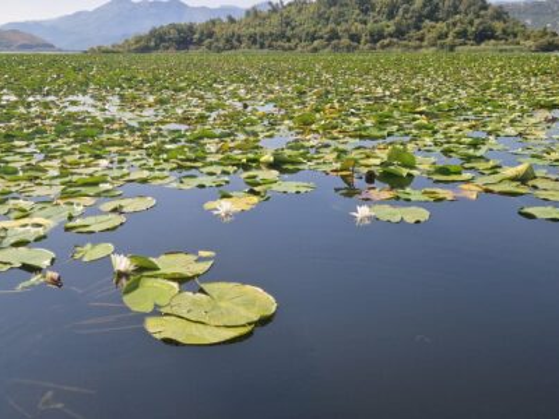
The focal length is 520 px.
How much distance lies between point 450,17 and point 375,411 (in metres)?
85.1

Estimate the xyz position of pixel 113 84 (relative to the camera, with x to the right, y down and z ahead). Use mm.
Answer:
(-5523, -4166, 17075)

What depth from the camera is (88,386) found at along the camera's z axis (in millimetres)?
1930

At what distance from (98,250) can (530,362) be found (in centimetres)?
243

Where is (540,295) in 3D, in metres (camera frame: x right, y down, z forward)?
(1.33, 0.44, 2.66)

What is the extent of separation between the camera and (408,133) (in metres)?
7.33

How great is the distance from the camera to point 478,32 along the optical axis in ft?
223

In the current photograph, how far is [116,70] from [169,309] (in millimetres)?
23794

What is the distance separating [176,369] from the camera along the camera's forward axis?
6.73ft

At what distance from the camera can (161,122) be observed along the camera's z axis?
8.86 m

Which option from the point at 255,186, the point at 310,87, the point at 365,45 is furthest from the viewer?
the point at 365,45

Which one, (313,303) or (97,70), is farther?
(97,70)

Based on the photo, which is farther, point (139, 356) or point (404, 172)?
point (404, 172)

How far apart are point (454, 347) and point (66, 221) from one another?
2886mm

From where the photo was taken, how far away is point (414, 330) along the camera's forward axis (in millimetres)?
2326

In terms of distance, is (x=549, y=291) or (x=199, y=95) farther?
(x=199, y=95)

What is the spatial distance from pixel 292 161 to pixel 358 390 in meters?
3.82

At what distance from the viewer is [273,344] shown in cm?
221

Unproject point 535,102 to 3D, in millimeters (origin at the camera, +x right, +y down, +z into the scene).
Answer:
(5233, -2184, 10628)

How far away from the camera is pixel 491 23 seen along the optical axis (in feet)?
231

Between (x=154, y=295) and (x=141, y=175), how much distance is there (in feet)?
8.92

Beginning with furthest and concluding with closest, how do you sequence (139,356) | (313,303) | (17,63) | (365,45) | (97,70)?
1. (365,45)
2. (17,63)
3. (97,70)
4. (313,303)
5. (139,356)

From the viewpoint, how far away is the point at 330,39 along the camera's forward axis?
245ft
